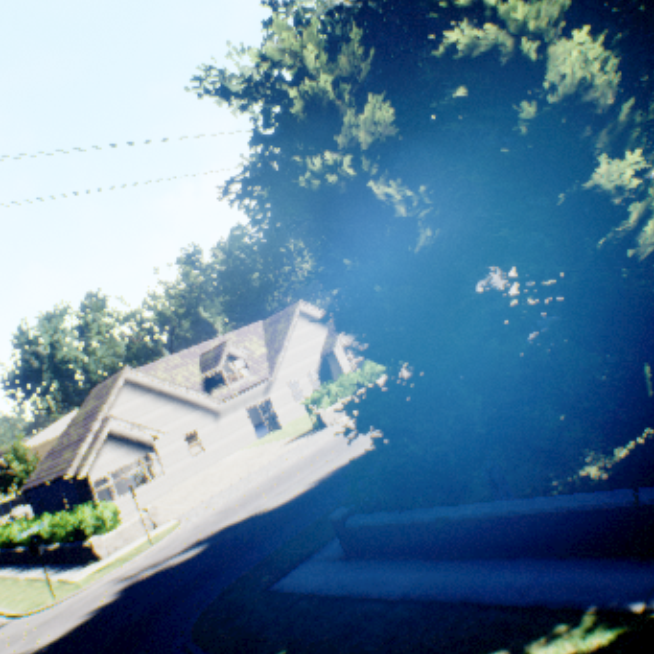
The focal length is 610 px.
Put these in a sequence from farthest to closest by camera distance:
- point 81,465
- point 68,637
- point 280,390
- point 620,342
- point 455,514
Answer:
point 280,390 > point 81,465 > point 68,637 > point 455,514 > point 620,342

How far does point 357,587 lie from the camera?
12.0 metres

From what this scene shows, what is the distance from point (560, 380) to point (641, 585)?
3213 mm

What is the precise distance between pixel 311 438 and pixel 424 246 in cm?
2263

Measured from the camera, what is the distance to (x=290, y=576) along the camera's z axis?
46.2 feet

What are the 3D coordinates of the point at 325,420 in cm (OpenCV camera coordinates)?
(-19, 482, 3413)

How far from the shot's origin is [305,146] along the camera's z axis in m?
12.7

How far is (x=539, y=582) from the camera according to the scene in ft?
30.8

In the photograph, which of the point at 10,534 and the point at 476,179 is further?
the point at 10,534

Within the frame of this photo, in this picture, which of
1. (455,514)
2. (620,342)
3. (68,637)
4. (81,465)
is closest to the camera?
(620,342)

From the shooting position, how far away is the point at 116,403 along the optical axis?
37.6 meters

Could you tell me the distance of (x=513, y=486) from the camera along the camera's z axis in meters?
13.7

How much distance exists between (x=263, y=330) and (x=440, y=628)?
138 ft

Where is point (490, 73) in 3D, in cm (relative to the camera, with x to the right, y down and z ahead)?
(252, -394, 916)

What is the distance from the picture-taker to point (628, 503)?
29.2ft

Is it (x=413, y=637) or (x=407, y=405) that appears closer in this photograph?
(x=413, y=637)

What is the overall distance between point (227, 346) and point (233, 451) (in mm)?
6963

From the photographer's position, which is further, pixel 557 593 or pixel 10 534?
pixel 10 534

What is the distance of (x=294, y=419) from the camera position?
45.3 m

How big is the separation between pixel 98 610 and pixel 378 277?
1363 cm

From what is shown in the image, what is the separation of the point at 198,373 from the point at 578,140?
37.9 meters

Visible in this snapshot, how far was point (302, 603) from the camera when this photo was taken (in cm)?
1240

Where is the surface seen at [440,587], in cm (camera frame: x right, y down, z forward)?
(176, 404, 1056)
